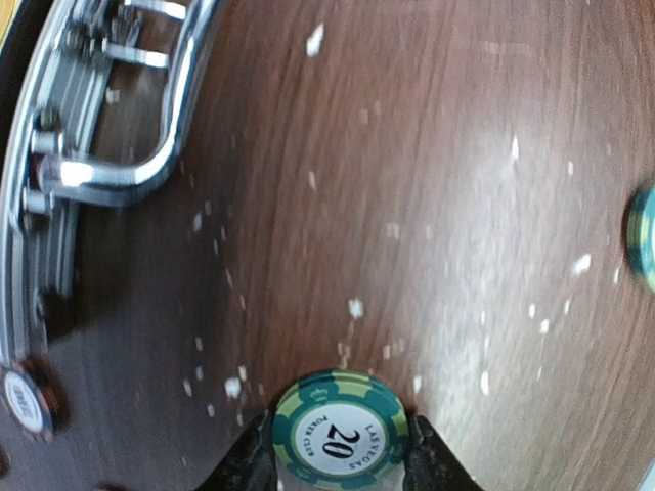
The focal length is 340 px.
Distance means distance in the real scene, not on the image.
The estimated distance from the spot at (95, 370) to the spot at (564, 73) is 18.7 cm.
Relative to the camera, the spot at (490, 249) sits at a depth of 8.9 cm.
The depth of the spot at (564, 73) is 8.2 cm.
